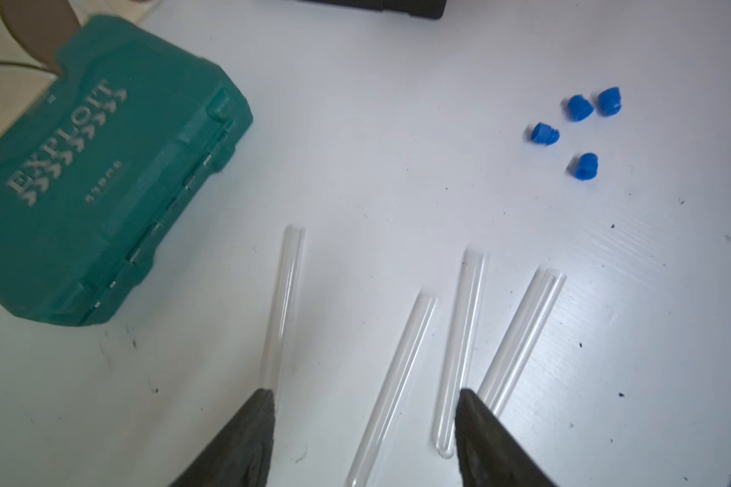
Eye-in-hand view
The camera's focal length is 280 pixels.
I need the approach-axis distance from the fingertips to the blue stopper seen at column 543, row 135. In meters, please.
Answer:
0.213 m.
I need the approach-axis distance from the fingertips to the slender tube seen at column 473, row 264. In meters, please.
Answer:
0.147 m.
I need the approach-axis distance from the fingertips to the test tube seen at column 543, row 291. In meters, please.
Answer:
0.130 m.
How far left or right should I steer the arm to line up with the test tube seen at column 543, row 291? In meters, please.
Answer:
Maybe 0.148 m to the right.
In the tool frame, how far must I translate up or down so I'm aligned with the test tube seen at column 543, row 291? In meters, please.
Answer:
The up/down move of the end effector in its own frame that lines it up with the test tube seen at column 543, row 291 is 0.050 m down.
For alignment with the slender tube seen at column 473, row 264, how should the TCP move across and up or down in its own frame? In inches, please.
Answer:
You'd move 3.7 in to the right and 1.4 in down.
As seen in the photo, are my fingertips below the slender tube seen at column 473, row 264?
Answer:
Yes.
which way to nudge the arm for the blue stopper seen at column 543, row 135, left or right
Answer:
I'd say right.
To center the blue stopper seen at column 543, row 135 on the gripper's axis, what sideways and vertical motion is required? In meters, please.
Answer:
The sideways and vertical offset from the gripper's axis to the blue stopper seen at column 543, row 135 is 0.165 m to the right and 0.054 m up.
